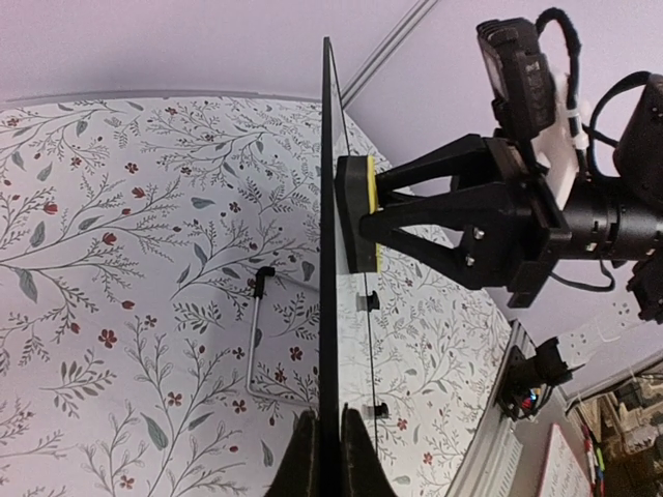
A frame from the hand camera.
Taking depth into account, what's the distance between the spot at <151, 196> and the spot at <420, 79> (centimetres)? Round it.
around 68 centimeters
Which is the more faraway one, the spot at <364, 52> or the spot at <514, 478>?
the spot at <364, 52>
Let me know the depth of the spot at <151, 196>. Measure in centimetres. Round it.
around 37 centimeters
Does the spot at <399, 158> sit beyond the 200 centimeters mark from the camera? (yes/no)
no
